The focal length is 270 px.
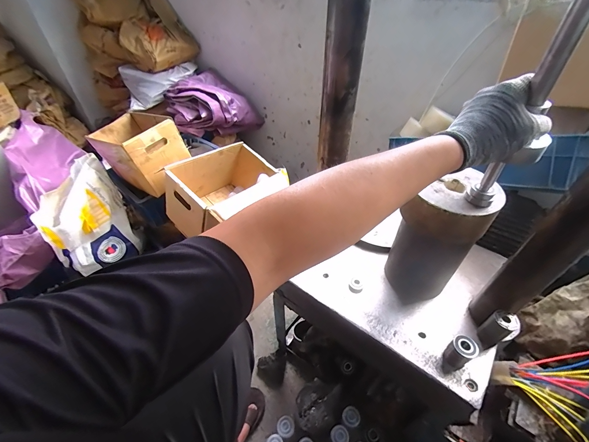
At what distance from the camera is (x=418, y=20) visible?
0.814m

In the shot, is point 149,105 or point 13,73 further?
point 13,73

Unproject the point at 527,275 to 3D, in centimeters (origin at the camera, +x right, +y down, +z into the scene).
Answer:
(37.4, 8.8, 44.0)

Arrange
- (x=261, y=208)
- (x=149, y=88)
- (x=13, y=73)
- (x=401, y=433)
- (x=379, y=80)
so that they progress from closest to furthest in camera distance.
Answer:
1. (x=261, y=208)
2. (x=401, y=433)
3. (x=379, y=80)
4. (x=149, y=88)
5. (x=13, y=73)

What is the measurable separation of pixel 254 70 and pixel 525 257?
4.287 ft

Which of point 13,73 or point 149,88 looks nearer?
point 149,88

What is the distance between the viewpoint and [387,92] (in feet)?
3.222

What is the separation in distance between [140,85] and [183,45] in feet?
0.910

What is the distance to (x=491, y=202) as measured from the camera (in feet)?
1.386

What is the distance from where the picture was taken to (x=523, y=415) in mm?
508

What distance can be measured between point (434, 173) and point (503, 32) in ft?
2.360

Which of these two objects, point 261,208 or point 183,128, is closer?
point 261,208

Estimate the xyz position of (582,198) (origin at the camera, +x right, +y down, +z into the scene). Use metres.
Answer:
(0.371, -0.028, 0.352)

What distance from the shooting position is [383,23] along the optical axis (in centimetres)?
85.1

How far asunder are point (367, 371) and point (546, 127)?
723 millimetres

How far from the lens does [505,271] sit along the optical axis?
1.552 feet

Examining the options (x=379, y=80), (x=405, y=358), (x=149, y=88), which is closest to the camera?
(x=405, y=358)

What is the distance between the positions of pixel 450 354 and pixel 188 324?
485mm

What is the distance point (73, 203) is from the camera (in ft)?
2.680

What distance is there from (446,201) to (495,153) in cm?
11.9

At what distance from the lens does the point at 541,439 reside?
0.488 meters

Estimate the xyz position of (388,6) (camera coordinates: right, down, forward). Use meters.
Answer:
(0.286, -0.652, 0.832)

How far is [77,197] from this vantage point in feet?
2.719
